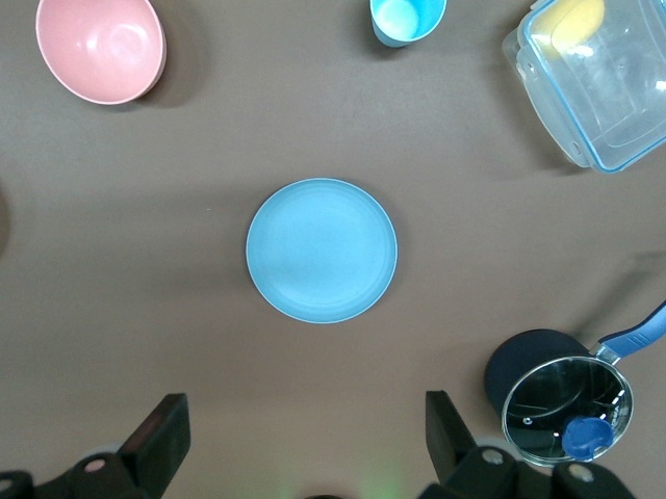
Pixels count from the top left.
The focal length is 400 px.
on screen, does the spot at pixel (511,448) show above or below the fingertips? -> below
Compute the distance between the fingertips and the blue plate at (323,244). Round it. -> 39 cm
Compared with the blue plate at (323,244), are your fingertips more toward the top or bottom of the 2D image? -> bottom
